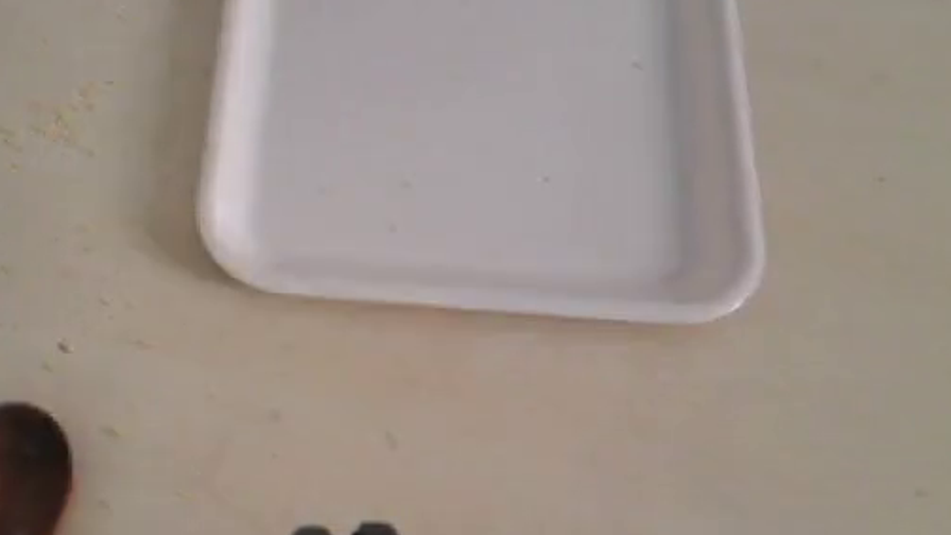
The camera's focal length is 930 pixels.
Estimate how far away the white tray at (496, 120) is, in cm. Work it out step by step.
True span: about 20.0 cm
Opposite edges: (212, 126), (749, 126)
Span in pixels = 749 - 212 = 537 px
Distance from the camera = focal length * true span / span in pixels = 930 * 20.0 / 537 = 34.6 cm
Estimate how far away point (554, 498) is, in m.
0.304
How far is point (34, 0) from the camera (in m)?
0.377
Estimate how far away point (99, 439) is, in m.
0.309
